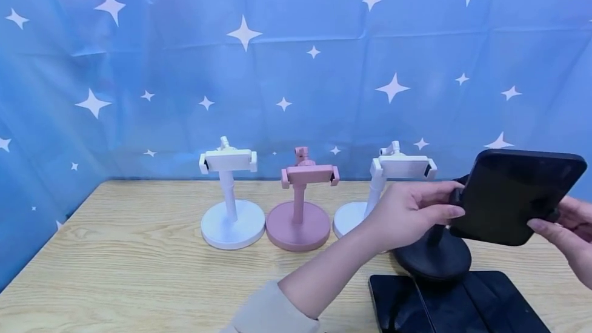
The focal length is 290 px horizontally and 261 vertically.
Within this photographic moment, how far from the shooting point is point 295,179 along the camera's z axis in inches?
15.62

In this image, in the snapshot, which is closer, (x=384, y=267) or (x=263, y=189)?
(x=384, y=267)

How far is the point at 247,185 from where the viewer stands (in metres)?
0.67

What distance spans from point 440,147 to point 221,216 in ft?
1.63

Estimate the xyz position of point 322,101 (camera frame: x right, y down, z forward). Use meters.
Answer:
(0.054, -0.145, 0.579)

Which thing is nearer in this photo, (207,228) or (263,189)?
(207,228)

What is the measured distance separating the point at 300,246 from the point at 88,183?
1.686 ft

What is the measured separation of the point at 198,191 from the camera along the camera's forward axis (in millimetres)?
649

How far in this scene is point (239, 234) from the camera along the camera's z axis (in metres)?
0.53

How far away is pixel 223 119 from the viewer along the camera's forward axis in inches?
23.81

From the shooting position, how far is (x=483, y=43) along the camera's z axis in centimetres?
52.6

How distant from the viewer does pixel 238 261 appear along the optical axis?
0.50m

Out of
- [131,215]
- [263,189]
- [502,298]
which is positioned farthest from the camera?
[263,189]

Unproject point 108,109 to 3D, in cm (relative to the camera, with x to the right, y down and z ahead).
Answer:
(-37.6, -12.7, 54.7)

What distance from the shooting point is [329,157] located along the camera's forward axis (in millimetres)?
658

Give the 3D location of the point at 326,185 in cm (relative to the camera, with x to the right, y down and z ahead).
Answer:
(7.2, 5.1, 69.4)

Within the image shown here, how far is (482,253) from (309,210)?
30.7 centimetres

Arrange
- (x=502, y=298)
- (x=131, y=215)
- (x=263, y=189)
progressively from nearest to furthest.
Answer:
(x=502, y=298)
(x=131, y=215)
(x=263, y=189)

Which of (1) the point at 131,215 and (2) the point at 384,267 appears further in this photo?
(1) the point at 131,215

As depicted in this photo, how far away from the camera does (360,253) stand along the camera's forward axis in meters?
0.30

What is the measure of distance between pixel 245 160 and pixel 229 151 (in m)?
0.03

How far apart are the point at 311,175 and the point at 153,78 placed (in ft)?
1.23

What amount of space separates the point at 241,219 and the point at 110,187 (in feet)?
1.19
